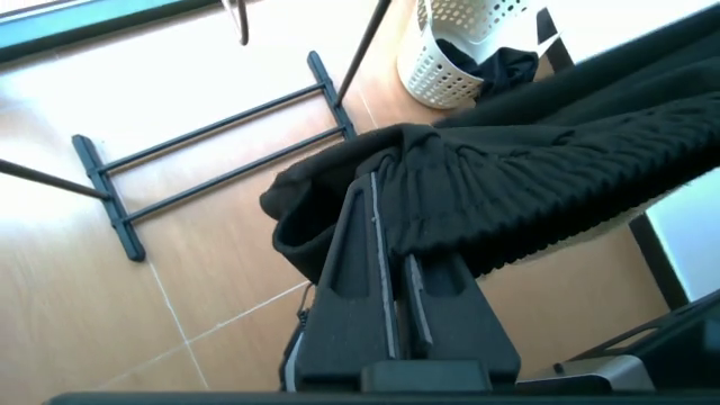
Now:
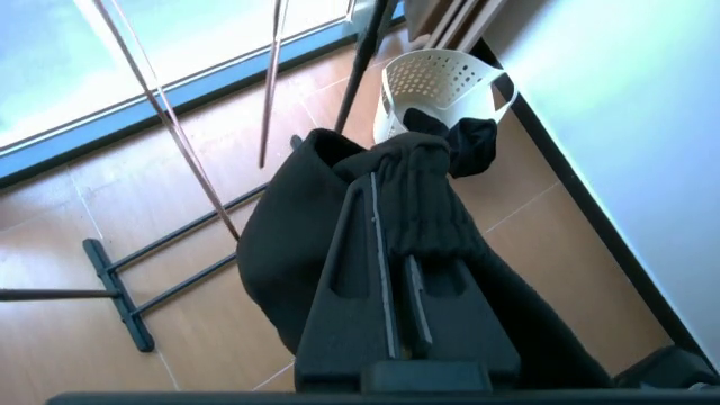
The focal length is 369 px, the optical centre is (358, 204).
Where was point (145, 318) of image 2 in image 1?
[137, 227]
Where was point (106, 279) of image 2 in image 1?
[96, 180]
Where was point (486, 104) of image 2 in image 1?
[529, 35]
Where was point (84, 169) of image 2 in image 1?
[76, 58]
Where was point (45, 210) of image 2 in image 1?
[29, 99]
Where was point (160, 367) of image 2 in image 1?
[150, 279]
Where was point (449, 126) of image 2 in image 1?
[479, 61]
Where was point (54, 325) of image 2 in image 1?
[39, 222]
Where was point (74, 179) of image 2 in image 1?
[63, 68]
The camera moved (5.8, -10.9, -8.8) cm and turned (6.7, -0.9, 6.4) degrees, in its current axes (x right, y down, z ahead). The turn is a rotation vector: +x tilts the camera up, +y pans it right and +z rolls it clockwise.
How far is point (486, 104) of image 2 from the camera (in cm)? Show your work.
Match in image 1: (529, 35)
Lens distortion: small
Corrected for the turn = (529, 35) rotated by (-6.7, 0.9, -6.4) degrees = (511, 67)
Parallax in y = 67 − 104 = -37 px
Pixels from centre = 67 − 204 = -137 px
Depth = (focal length × move down − pixels from centre × move ahead) ÷ parallax = (369 × (-10.9) − (-137) × (-8.8)) ÷ (-37) = (-4022.1 − 1205.6) ÷ (-37) = -5227.7 ÷ (-37) = 141.3 cm
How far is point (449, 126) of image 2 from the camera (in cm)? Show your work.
Match in image 1: (479, 61)
Lens distortion: small
Corrected for the turn = (479, 61) rotated by (-6.7, 0.9, -6.4) degrees = (467, 96)
Parallax in y = 96 − 126 = -30 px
Pixels from centre = 96 − 204 = -108 px
Depth = (focal length × move down − pixels from centre × move ahead) ÷ parallax = (369 × (-10.9) − (-108) × (-8.8)) ÷ (-30) = (-4022.1 − 950.4) ÷ (-30) = -4972.5 ÷ (-30) = 165.8 cm
